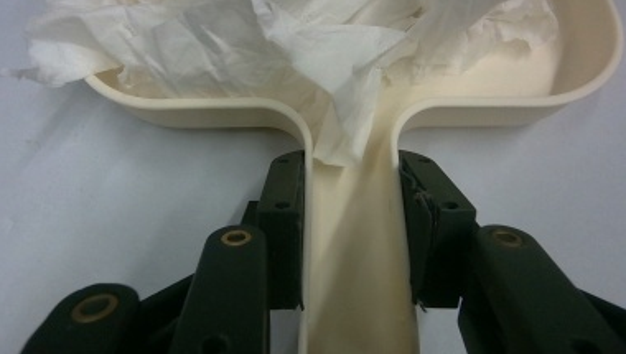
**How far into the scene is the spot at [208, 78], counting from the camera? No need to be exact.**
About 4 inches.

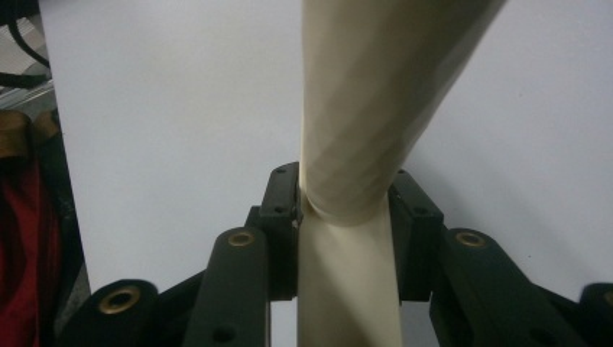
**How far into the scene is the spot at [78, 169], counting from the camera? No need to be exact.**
About 10 inches.

